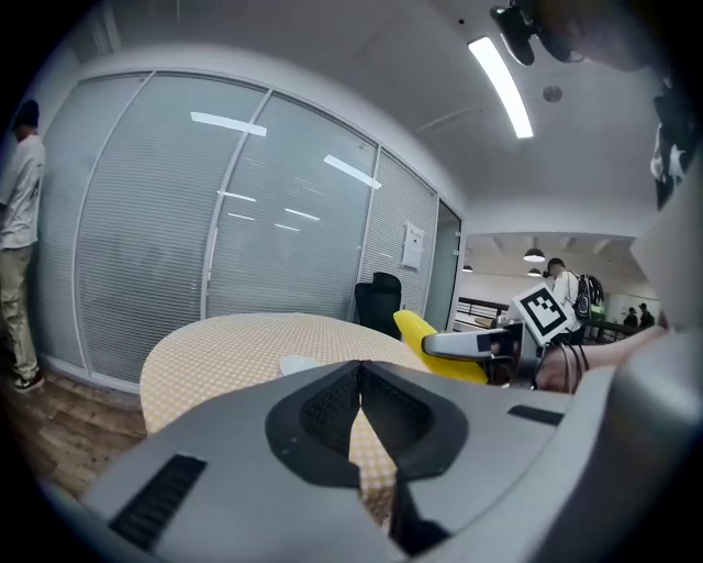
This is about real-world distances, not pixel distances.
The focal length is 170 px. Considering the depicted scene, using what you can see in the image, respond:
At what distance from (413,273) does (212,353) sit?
5.909 ft

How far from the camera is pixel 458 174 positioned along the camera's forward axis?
7.531 ft

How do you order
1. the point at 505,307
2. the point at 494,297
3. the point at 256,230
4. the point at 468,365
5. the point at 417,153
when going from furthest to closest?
the point at 494,297
the point at 505,307
the point at 417,153
the point at 256,230
the point at 468,365

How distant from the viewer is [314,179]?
1075mm

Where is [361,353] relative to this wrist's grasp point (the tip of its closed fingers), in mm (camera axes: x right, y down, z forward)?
(23, 230, 509)

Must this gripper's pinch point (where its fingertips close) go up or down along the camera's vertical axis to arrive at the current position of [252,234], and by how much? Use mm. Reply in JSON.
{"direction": "up", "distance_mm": 339}

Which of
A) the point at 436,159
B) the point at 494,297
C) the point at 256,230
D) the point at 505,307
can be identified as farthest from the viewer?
the point at 494,297

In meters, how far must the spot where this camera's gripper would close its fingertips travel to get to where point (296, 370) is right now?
0.40

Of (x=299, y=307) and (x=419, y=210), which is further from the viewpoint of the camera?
(x=419, y=210)

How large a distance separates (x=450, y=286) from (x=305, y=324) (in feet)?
8.14

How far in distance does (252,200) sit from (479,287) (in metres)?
3.74

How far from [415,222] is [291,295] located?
4.880ft

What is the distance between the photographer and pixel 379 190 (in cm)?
141.0

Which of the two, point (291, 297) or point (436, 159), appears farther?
point (436, 159)

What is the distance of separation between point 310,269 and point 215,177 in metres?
0.86

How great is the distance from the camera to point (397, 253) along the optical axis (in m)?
1.61

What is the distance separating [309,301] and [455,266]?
96.21 inches

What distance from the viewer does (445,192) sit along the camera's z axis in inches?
81.17

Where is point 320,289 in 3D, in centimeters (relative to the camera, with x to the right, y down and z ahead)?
(-24.9, 6.3, 120.6)

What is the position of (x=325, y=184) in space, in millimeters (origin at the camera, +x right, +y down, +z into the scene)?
(-211, -723, 1125)

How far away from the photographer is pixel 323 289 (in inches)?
48.10

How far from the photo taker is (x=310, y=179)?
105.8 centimetres

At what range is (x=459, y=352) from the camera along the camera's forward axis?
15.7 cm

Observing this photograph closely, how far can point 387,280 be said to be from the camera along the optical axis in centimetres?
133.3

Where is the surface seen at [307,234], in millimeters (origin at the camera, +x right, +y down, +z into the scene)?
(-325, -322, 1103)

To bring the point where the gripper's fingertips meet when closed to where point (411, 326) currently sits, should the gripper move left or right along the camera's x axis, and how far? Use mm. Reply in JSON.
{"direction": "right", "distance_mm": 76}

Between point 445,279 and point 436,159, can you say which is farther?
point 445,279
